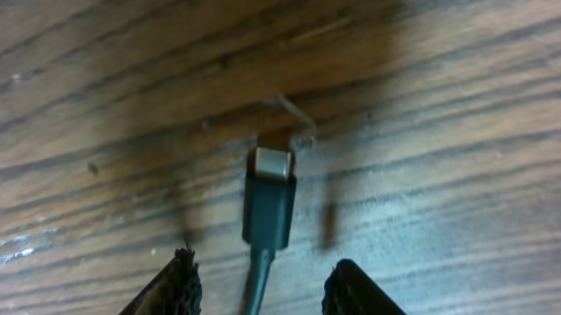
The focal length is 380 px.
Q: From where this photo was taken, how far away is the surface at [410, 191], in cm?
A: 10 cm
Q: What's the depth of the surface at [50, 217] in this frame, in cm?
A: 10 cm
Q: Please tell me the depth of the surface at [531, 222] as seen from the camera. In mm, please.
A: 103 mm
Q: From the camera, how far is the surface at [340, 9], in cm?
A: 8 cm
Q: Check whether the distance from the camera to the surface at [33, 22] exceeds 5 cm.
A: yes
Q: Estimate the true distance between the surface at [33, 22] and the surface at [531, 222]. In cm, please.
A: 13 cm
